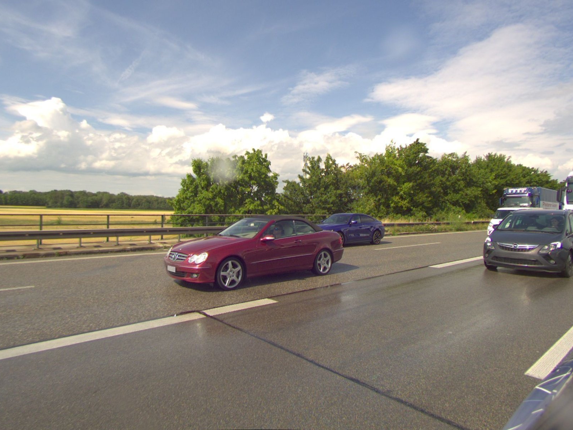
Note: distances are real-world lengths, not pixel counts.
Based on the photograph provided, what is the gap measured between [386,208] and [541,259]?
82.7 ft

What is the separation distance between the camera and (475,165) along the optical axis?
178 ft

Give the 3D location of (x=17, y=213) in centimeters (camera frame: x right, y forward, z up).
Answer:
(-948, 1191, 6)

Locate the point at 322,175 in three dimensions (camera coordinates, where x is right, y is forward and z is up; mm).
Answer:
(3309, 33063, 3471)

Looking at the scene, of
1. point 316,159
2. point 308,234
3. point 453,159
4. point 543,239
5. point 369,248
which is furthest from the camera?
point 453,159

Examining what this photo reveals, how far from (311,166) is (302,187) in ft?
6.81

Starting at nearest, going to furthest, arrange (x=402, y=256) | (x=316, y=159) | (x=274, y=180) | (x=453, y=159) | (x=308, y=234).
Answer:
(x=308, y=234) < (x=402, y=256) < (x=274, y=180) < (x=316, y=159) < (x=453, y=159)

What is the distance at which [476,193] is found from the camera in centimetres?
4669

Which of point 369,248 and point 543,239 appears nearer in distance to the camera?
point 543,239

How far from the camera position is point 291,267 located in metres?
7.89

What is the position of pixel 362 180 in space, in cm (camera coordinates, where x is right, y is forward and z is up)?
(707, 3357, 311)

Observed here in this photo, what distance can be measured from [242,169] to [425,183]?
20.7m

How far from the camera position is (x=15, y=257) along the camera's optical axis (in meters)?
10.5

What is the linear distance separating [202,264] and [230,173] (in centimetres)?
1856

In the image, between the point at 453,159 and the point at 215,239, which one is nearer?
the point at 215,239

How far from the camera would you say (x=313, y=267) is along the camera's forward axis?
27.9 ft

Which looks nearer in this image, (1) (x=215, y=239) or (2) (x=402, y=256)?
(1) (x=215, y=239)

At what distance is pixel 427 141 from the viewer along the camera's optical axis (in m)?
37.8

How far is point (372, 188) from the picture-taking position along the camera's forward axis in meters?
33.9

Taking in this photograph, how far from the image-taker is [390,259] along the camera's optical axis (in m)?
11.3

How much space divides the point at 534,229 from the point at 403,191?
26376 millimetres

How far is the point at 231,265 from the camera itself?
22.0 ft

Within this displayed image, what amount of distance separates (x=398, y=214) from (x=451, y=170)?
59.6 feet
